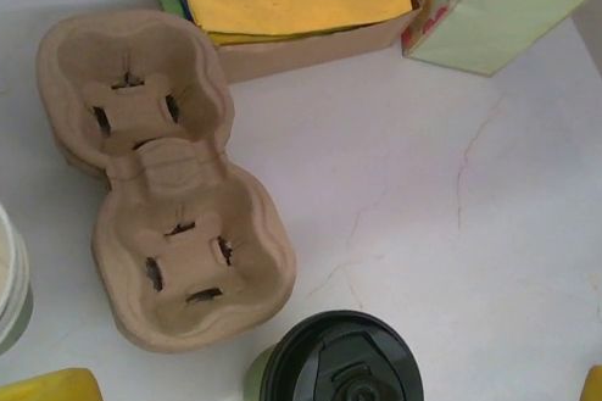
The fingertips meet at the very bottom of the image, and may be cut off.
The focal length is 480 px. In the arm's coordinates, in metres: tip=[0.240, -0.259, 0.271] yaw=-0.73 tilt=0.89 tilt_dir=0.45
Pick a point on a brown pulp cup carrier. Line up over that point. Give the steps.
Brown pulp cup carrier: at (194, 256)
Where the gripper would land: (176, 393)
Error right in the picture ≈ -0.001 m
Error up in the picture ≈ 0.085 m
Picture right, in the arm's axes = (cos(yaw), sin(yaw)) = (cos(-0.73), sin(-0.73)) = (0.745, -0.667)
Picture up, in the arm's axes = (-sin(yaw), cos(yaw)) = (0.667, 0.745)
Move = error right * picture right + error up * picture up = -0.001 * (0.745, -0.667) + 0.085 * (0.667, 0.745) = (0.056, 0.064) m
Goal = tip + move = (0.240, -0.259) + (0.056, 0.064) = (0.296, -0.195) m
Distance to move = sqrt(0.056^2 + 0.064^2) = 0.085 m
Lined up already (within 0.02 m)? 0.085 >= 0.02, so no
